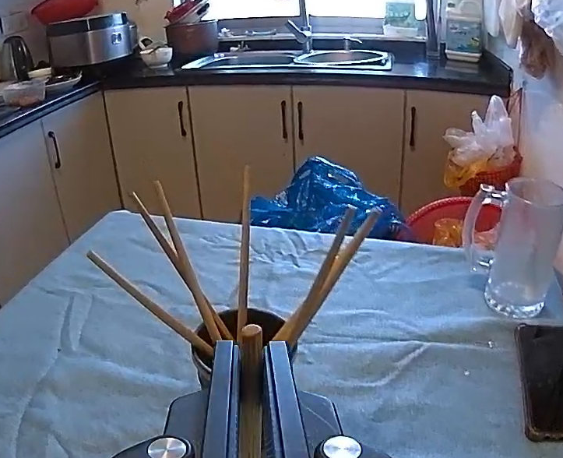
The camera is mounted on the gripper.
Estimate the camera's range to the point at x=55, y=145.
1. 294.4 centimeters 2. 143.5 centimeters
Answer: 2
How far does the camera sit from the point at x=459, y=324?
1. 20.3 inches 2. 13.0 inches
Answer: 1
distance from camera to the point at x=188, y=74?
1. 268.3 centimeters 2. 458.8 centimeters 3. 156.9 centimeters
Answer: 3
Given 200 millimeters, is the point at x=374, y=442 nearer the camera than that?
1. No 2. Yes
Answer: 1
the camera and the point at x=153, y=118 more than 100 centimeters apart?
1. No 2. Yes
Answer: 2
